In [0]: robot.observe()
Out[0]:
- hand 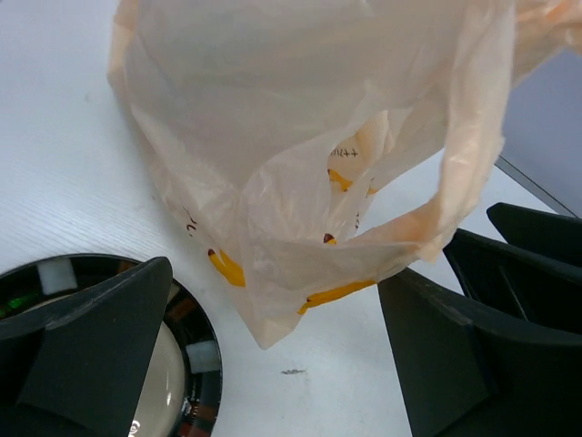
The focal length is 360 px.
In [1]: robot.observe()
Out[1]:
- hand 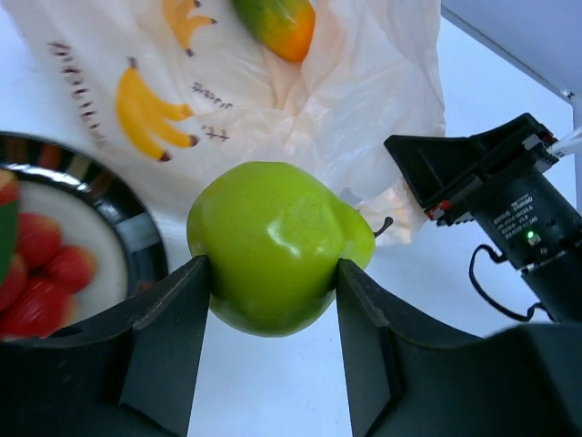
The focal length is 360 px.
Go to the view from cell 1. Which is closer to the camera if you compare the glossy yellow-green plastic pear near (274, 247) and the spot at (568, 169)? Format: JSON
{"answer": "glossy yellow-green plastic pear near (274, 247)"}
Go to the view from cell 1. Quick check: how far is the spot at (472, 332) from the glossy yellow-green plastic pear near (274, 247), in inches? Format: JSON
{"answer_in": 19.0}
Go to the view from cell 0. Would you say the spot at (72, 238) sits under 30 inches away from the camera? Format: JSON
{"answer": true}
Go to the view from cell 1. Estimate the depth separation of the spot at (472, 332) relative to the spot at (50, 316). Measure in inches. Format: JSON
{"answer_in": 10.6}
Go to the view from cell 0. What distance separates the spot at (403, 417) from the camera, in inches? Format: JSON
{"answer_in": 16.9}
